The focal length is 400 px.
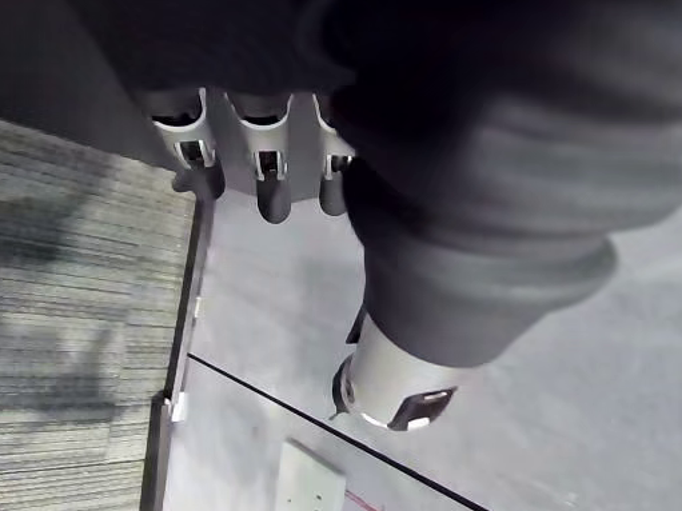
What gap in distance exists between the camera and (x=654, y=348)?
0.204 metres

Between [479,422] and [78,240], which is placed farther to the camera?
[78,240]

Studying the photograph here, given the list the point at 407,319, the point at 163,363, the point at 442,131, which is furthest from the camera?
the point at 163,363

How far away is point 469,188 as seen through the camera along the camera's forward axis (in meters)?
0.070

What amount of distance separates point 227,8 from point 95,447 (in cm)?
68.1

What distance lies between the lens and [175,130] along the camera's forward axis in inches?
4.74

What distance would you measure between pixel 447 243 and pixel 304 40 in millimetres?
45

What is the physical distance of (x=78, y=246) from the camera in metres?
0.538

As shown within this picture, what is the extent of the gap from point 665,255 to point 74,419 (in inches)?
26.44

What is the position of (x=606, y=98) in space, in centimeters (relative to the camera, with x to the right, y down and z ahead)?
(3.5, -2.1, 5.6)

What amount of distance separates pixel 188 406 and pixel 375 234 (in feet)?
2.157

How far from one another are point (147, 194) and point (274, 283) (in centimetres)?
25.9

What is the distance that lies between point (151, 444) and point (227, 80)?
0.684m

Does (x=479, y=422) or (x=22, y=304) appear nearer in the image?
(x=479, y=422)

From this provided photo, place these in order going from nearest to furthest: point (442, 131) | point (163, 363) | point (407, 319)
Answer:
point (442, 131)
point (407, 319)
point (163, 363)

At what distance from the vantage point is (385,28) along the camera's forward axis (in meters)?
0.063

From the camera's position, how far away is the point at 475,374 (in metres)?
0.280

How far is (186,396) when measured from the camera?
0.645 m

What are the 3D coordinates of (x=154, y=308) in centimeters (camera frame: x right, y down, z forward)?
(-28.8, 8.3, 60.8)

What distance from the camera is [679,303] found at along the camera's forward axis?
0.655 feet

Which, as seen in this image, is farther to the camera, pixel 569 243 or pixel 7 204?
pixel 7 204

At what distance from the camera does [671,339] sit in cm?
20.0

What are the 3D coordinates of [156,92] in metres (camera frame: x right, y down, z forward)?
(-0.043, -0.038, 0.094)
